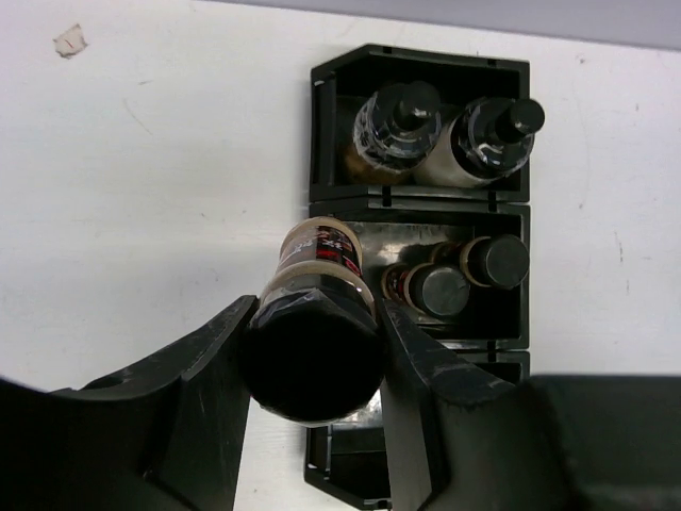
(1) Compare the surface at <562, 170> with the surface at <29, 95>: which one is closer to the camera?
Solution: The surface at <29, 95>
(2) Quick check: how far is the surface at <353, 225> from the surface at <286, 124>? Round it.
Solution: About 5 in
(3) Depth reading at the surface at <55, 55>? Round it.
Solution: About 14 in
